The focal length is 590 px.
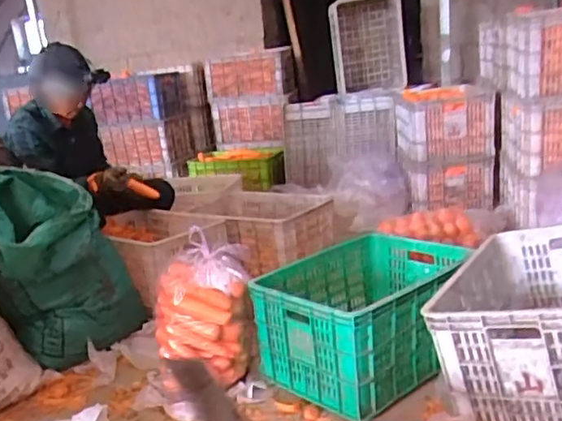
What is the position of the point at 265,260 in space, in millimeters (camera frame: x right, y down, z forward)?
(-59, 186, 2168)

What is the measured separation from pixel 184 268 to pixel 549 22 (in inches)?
54.31

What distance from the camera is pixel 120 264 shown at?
1.676 meters

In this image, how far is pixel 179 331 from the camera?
1360 mm

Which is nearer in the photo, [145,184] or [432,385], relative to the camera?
[432,385]

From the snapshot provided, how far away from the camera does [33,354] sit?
1536 mm

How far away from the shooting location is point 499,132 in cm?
243.5

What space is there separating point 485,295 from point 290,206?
1146mm

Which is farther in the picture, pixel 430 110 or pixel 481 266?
pixel 430 110

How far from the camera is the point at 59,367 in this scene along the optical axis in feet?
5.154

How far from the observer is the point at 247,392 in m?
1.387

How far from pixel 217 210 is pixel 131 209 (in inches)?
15.83

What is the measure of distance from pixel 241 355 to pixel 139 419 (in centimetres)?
28.2

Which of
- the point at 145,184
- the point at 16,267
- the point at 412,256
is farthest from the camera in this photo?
the point at 145,184

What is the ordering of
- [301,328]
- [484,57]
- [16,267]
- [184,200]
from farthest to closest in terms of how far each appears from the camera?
[484,57], [184,200], [16,267], [301,328]

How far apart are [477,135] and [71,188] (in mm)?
1592

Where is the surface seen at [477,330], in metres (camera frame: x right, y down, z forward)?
(0.361, 0.224, 1.120)

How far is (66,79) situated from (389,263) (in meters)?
1.202

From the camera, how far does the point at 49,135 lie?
208.6 cm

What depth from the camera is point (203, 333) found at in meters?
1.354

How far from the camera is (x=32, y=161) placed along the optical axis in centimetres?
207.8

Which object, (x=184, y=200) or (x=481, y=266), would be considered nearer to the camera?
(x=481, y=266)

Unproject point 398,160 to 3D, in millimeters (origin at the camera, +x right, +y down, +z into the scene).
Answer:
(544, -233, 2853)
